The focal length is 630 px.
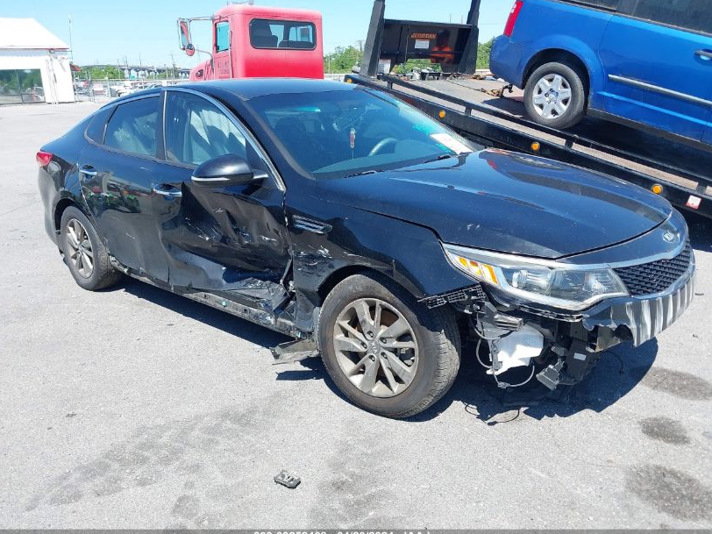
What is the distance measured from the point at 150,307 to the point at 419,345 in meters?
2.82

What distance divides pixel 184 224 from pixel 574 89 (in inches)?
184

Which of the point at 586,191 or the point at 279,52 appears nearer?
the point at 586,191

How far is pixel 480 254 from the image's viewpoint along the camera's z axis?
9.35 feet

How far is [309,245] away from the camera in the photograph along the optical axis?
342cm

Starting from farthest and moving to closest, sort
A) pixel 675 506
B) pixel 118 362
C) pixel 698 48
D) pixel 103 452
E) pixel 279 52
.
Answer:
pixel 279 52 > pixel 698 48 > pixel 118 362 > pixel 103 452 > pixel 675 506

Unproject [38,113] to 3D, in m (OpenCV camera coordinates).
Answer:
(-15.27, -7.37, 30.24)

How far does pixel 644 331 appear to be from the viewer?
2.89 metres

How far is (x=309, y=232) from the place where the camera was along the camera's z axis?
3.40 m

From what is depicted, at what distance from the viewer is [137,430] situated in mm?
3365

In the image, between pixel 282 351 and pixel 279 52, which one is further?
pixel 279 52

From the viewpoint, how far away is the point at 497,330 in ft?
9.36

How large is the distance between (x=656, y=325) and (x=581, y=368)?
41 cm

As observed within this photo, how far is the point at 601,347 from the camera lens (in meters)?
2.82

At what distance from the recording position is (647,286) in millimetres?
2938

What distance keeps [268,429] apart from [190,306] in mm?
2030

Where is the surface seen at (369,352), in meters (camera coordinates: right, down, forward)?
(0.07, 0.45, 3.33)

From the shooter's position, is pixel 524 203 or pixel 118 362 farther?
pixel 118 362

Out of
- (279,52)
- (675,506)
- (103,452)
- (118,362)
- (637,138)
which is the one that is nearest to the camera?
(675,506)

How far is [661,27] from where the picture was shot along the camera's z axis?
240 inches

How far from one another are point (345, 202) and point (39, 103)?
42.5 metres

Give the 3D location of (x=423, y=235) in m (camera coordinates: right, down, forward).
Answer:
(0.32, -0.15, 2.98)

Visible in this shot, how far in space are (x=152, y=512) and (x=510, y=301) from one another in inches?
71.5
